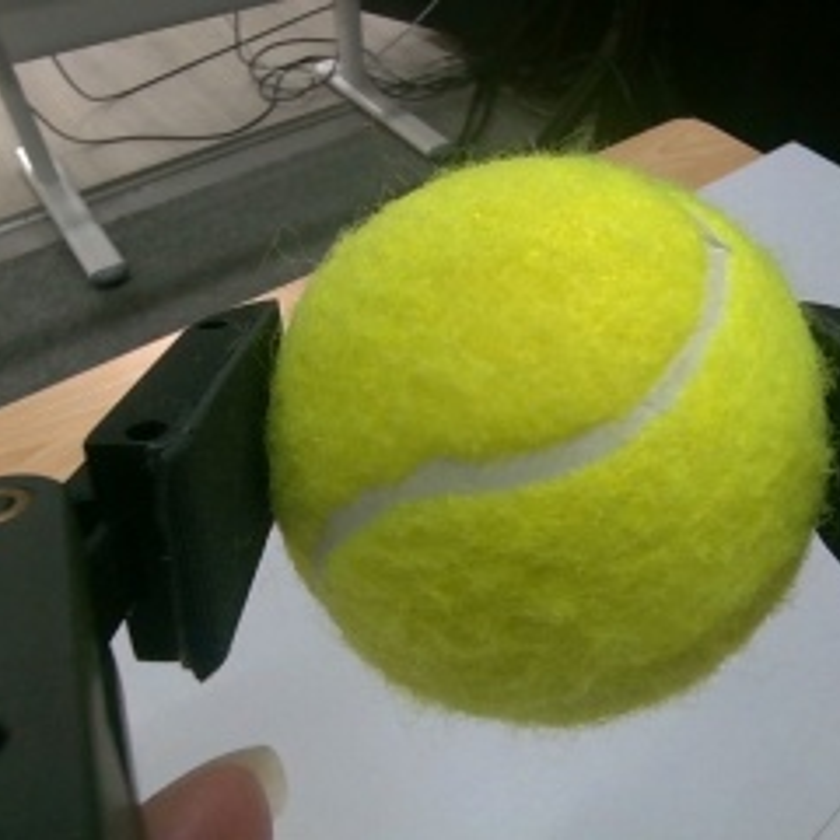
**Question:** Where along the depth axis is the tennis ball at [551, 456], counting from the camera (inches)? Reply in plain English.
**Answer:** Measured from the camera, the tennis ball at [551, 456] is 3.0 in away.

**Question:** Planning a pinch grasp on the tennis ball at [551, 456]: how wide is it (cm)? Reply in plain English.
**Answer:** The real-world width of the tennis ball at [551, 456] is close to 6.7 cm.

